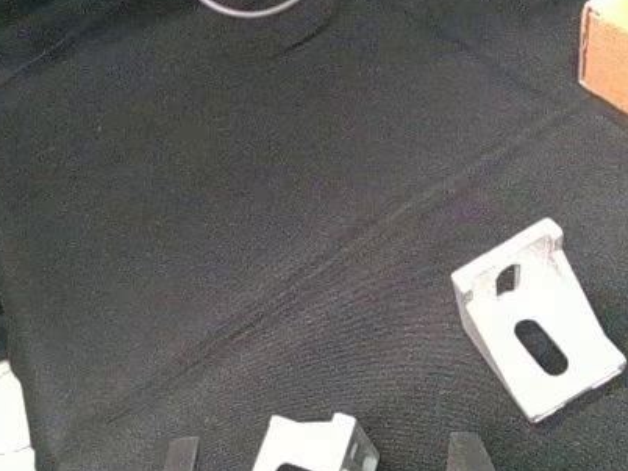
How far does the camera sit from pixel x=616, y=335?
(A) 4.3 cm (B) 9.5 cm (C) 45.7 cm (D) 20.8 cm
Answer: (D)
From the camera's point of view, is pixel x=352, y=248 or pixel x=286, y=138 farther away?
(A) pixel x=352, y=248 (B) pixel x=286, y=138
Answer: (B)
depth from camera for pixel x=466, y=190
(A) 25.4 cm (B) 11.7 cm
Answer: (A)
